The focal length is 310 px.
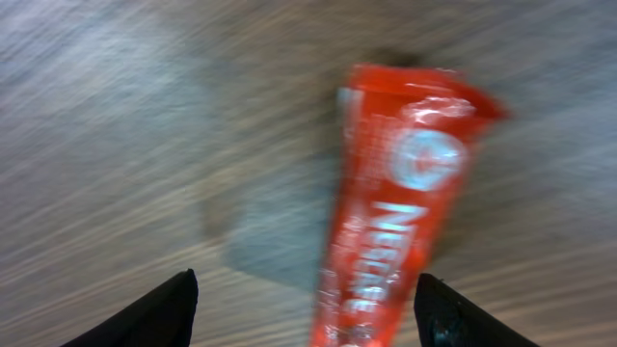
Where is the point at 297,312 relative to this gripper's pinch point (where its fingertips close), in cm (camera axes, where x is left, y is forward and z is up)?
(0.3, 2.2, -1.8)

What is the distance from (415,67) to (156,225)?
0.296 ft

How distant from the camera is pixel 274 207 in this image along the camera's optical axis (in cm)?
9.5

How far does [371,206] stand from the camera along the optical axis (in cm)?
7.8

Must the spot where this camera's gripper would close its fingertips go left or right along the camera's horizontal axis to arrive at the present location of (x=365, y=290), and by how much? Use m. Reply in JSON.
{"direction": "right", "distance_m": 0.018}

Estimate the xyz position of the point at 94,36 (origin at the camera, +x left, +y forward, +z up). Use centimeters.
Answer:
(5.1, 7.5, 3.3)

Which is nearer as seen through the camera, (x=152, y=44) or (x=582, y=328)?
(x=152, y=44)

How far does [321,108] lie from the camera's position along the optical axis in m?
0.079

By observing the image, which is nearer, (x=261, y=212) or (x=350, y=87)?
(x=350, y=87)

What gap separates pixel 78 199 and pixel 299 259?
74 millimetres

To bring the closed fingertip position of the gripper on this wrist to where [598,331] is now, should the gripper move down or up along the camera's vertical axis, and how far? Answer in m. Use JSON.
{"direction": "down", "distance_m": 0.021}

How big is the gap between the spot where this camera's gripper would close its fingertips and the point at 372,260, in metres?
0.023

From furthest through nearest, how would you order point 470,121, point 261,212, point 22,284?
point 22,284, point 261,212, point 470,121

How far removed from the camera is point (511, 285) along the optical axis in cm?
10.3

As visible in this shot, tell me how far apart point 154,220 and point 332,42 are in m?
0.077

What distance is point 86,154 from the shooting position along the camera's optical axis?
9.1cm

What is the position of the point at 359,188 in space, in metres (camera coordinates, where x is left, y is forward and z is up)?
(-0.013, 0.077, -0.004)

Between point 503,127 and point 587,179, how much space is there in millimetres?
29

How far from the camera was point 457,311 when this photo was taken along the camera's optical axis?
0.227ft

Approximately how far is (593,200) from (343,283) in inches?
2.87

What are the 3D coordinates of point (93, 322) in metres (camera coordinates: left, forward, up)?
(0.090, 0.131, -0.064)

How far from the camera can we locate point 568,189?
0.276ft

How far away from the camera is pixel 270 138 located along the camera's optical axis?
0.275 feet

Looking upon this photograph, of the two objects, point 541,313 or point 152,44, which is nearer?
point 152,44

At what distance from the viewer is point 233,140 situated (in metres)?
0.085

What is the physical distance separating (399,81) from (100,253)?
0.113 meters

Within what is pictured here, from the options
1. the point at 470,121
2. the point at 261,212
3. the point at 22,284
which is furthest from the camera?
the point at 22,284
